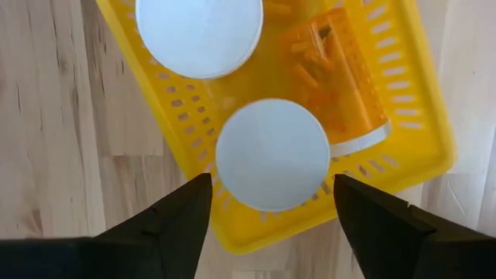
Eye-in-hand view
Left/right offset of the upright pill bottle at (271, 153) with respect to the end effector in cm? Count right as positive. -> -0.3
